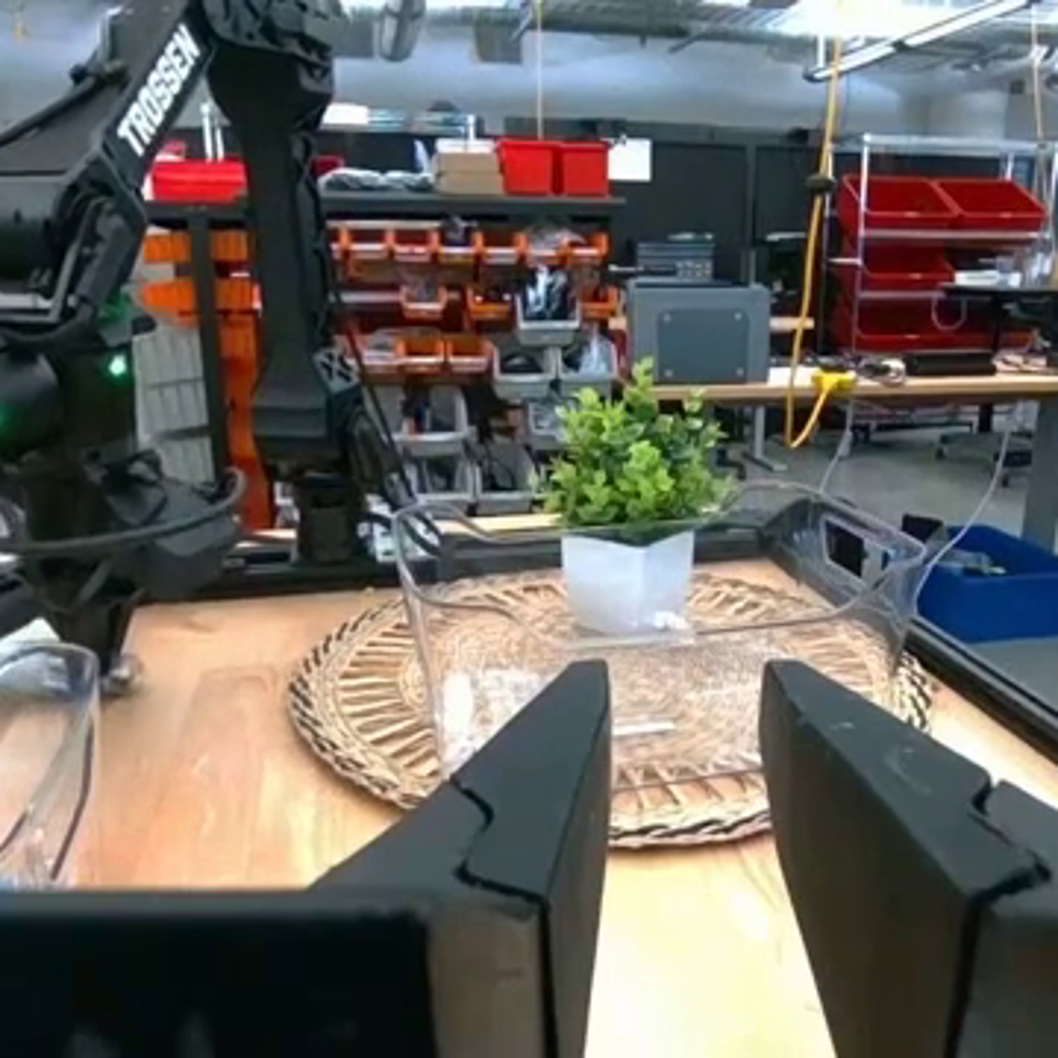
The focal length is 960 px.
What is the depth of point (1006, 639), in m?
3.02
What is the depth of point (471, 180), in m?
2.33
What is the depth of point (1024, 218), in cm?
420.6
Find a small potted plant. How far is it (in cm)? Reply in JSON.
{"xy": [633, 486], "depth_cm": 60.9}
